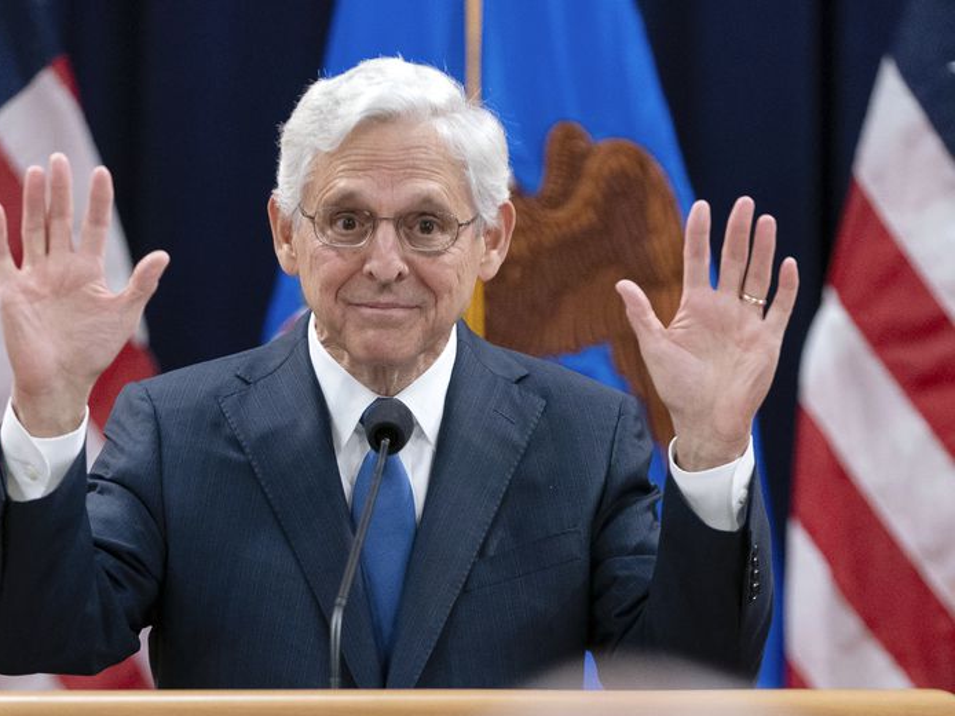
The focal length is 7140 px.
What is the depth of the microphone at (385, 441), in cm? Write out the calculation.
Edges: (405, 410), (329, 684)
Physical size across the view ≈ 21.1 cm
Size in the image = sqrt((405 - 329)^2 + (684 - 410)^2) = 284 px
Depth = focal length * physical size / size in the image = 7140 * 21.1 / 284 = 530.5 cm
